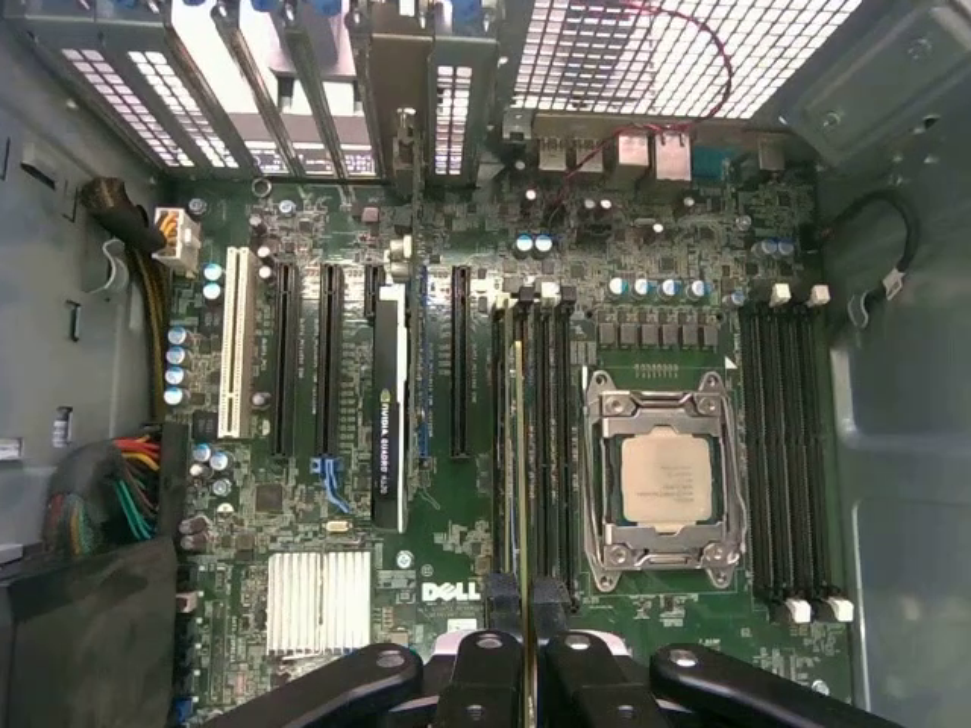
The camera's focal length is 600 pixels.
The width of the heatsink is 4.4 centimetres.
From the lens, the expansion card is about 21.2 centimetres away.
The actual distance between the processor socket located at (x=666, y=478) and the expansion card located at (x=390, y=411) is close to 14.1 centimetres.
